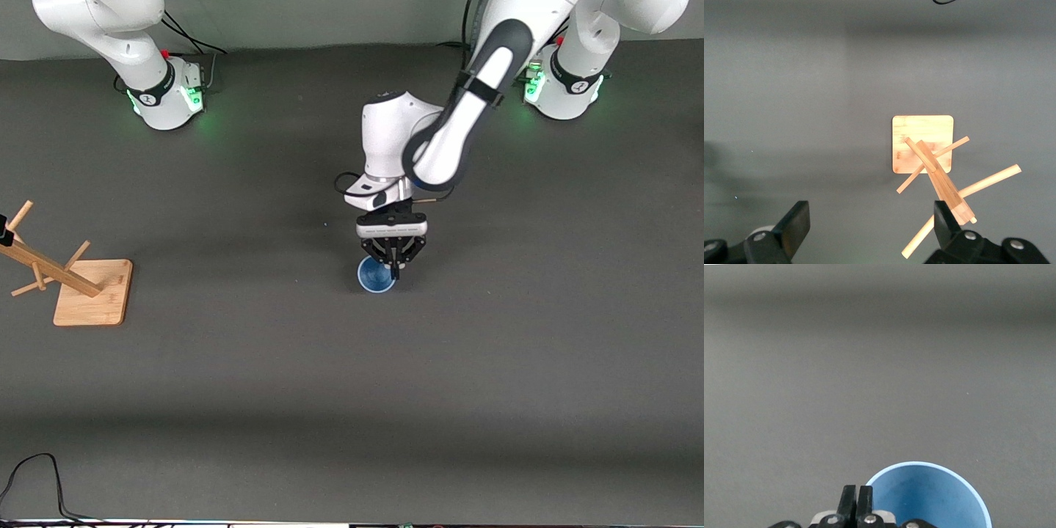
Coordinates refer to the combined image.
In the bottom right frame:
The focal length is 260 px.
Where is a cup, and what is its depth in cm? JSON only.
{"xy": [937, 498], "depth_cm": 18.3}
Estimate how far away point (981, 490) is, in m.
0.266
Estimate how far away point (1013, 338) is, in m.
0.362
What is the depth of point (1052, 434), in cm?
28.9
